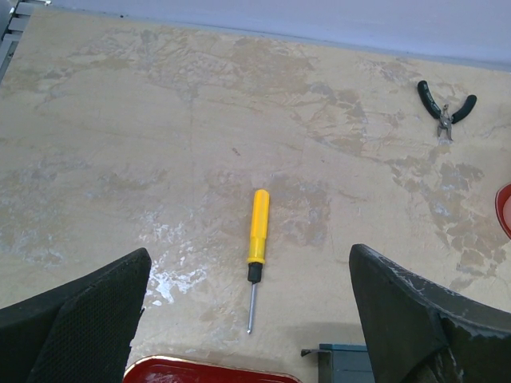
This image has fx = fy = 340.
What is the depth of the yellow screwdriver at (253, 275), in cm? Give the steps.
Real size ≈ 14.4 cm
Edges: (247, 332), (263, 190)
Size in pixels = √((263 - 247)² + (332 - 190)²) = 143 px
Distance = focal length × real size / size in pixels = 340 × 14.4 / 143 = 34.2 cm
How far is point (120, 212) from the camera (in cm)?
35.9
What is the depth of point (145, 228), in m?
0.356
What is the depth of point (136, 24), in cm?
46.2
